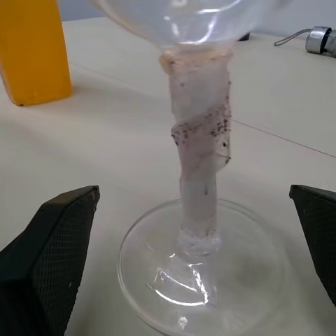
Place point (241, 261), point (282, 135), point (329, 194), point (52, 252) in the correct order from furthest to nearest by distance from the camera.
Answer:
point (282, 135)
point (241, 261)
point (329, 194)
point (52, 252)

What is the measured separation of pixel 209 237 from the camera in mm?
115

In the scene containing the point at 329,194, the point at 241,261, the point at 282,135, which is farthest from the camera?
the point at 282,135

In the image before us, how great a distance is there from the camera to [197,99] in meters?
0.07

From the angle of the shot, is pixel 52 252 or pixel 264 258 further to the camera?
pixel 264 258

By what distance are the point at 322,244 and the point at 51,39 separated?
259 mm

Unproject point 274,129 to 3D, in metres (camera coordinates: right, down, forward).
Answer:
(0.083, -0.030, 0.216)

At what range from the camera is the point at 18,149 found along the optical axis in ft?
0.60

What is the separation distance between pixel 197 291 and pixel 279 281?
0.106 feet

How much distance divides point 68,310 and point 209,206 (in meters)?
0.06

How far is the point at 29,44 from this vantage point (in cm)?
23.4

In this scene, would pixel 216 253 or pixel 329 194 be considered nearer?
pixel 329 194

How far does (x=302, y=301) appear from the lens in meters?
0.10

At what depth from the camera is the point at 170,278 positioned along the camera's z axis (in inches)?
4.17

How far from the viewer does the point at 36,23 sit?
230mm

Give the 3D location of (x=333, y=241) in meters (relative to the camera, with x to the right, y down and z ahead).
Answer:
(0.046, 0.020, 0.076)

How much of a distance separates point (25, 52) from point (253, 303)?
0.25 m

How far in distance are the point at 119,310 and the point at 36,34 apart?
236mm

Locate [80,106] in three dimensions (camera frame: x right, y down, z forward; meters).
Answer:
(-0.078, -0.055, 0.245)

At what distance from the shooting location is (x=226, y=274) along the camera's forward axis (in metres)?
0.11

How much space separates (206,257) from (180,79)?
0.242 ft

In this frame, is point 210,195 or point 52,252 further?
point 210,195

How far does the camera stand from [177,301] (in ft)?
0.32
